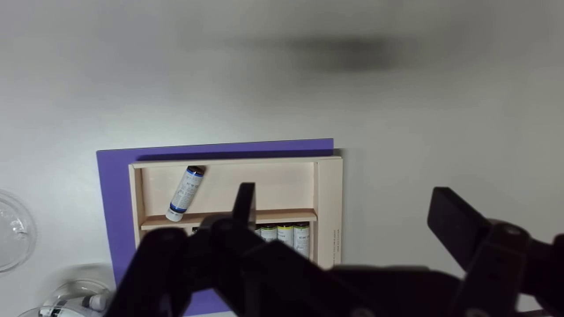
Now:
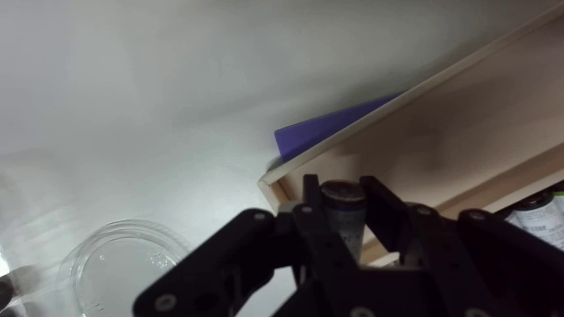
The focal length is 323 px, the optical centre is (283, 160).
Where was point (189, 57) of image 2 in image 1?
[49, 105]
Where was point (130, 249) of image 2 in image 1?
out of view
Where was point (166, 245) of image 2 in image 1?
[12, 207]
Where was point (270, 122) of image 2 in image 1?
[93, 149]
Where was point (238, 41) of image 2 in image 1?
[81, 103]
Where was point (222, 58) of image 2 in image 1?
[70, 110]
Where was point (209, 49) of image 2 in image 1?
[62, 103]
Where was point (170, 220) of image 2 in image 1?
[18, 193]
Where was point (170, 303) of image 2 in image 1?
on the gripper
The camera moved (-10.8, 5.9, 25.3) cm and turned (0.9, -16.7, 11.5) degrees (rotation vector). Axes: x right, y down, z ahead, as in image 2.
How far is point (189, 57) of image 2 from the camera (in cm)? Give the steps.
Same point in image 1: (49, 105)
Lens distortion: small
Corrected for the turn = (49, 105) rotated by (-0.9, 16.7, -11.5) degrees = (166, 150)
Disparity in y = 150 − 57 = 93 px
Pixels from centre = 150 − 160 = -10 px
Depth = (focal length × move down − pixels from centre × move ahead) / disparity = (323 × 5.9 − (-10) × 25.3) / 93 = (1905.7 − (-253)) / 93 = 2158.7 / 93 = 23.2 cm
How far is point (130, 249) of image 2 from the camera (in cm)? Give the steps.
Same point in image 1: out of view, so can't triangulate
Estimated depth ≈ 26.5 cm
